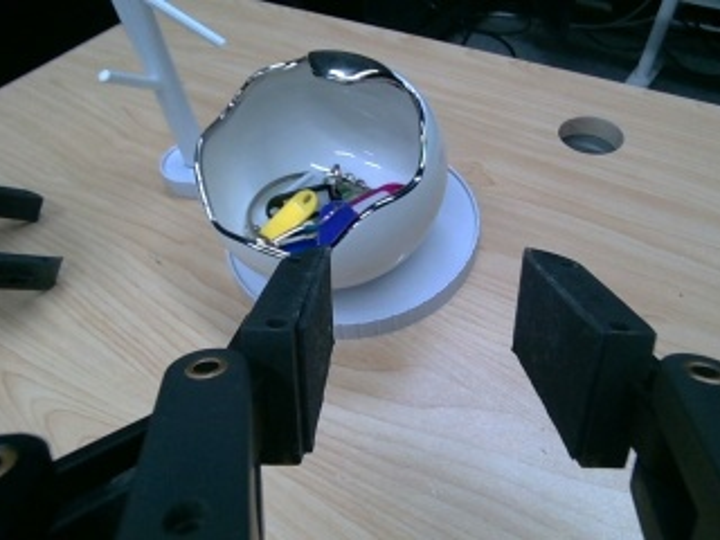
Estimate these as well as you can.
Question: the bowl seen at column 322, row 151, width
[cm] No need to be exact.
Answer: 13 centimetres or so.

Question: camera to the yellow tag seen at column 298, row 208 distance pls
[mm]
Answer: That's 292 millimetres.

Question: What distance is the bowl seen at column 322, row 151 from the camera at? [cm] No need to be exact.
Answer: Somewhere near 32 centimetres.

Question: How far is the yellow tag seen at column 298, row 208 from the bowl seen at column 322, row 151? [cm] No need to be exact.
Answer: My estimate is 5 centimetres.

